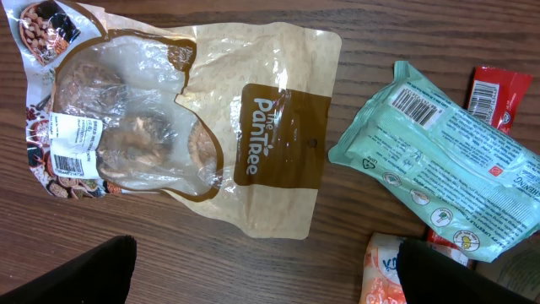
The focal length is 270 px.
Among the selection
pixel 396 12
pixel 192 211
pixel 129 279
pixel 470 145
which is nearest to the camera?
pixel 129 279

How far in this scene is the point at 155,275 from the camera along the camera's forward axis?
0.794 ft

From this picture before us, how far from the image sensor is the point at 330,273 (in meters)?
0.220

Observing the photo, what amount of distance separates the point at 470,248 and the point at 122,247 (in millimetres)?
185

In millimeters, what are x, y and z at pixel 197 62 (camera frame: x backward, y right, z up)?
(-193, -50, 63)

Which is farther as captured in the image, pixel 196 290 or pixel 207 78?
pixel 196 290

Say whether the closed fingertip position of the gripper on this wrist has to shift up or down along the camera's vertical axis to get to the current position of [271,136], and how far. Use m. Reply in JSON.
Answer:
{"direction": "up", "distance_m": 0.045}

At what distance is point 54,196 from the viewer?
0.242 metres

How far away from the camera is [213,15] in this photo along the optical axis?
0.200 metres

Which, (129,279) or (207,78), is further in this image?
(207,78)

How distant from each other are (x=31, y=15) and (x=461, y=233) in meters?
0.310

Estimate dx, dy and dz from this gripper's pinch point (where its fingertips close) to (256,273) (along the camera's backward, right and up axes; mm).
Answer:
(-134, -9, -67)

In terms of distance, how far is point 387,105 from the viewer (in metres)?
0.179

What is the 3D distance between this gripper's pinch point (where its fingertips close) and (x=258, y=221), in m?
0.112

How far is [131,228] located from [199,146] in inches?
4.33

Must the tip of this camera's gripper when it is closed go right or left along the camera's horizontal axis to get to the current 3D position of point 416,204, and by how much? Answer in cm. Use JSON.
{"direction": "right", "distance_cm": 9.5}

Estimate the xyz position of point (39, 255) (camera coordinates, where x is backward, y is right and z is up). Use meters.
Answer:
(-0.255, -0.215, -0.098)

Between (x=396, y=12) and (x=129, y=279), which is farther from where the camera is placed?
(x=396, y=12)

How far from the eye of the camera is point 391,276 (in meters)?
0.186

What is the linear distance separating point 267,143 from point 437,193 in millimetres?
112

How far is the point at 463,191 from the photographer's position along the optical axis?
0.165m

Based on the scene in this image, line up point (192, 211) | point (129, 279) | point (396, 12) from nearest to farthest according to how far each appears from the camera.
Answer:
point (129, 279) < point (396, 12) < point (192, 211)

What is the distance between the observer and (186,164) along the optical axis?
200 mm

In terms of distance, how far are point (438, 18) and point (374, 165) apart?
108 mm

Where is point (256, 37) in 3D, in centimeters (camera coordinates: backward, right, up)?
(-18.6, -0.8, 7.7)

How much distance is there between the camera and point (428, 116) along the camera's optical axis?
170 millimetres

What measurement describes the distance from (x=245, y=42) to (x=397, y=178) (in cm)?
13.6
